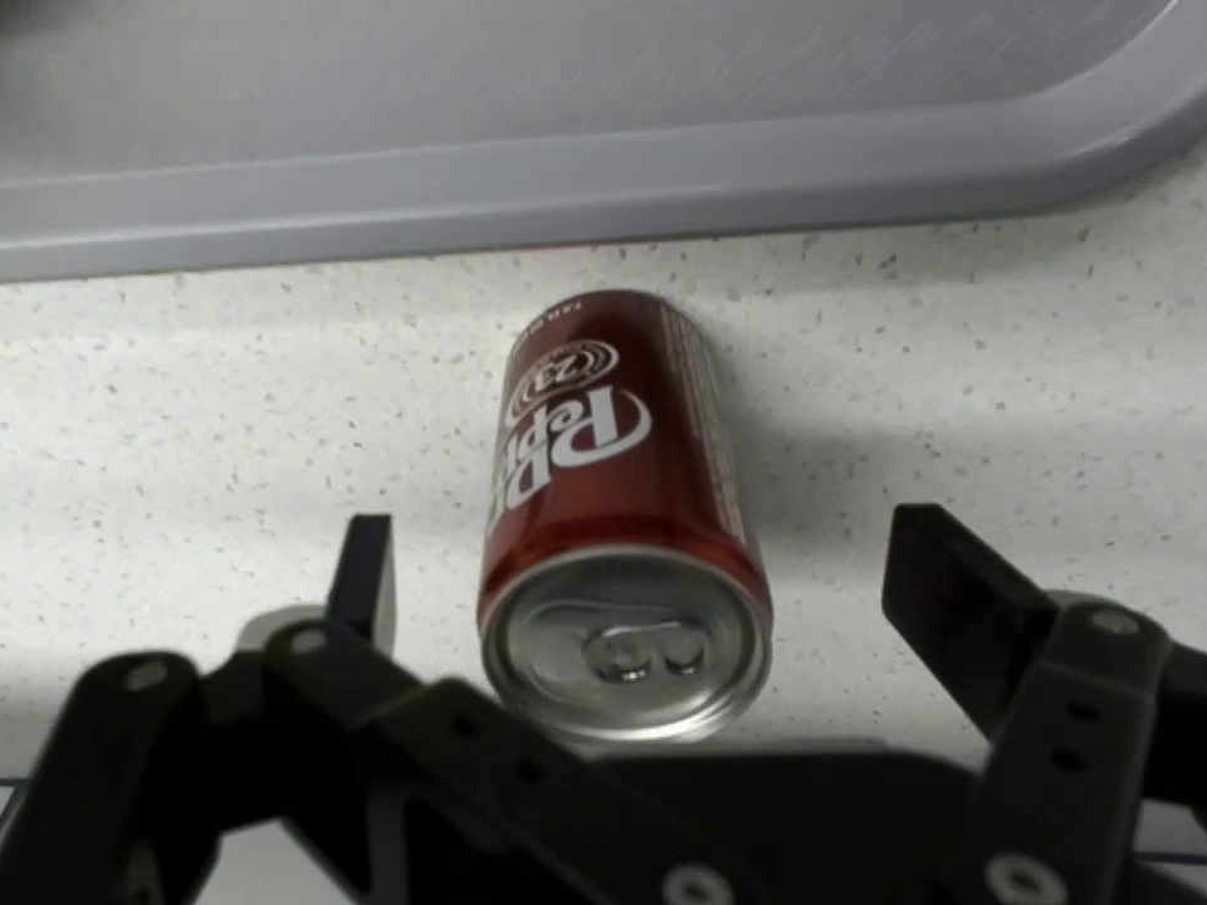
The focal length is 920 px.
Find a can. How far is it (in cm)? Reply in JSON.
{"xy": [625, 605], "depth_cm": 16.7}
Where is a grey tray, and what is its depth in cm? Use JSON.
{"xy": [54, 136], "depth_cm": 23.1}
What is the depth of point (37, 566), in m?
0.323
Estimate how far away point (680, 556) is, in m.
0.160
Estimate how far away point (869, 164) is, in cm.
20.5
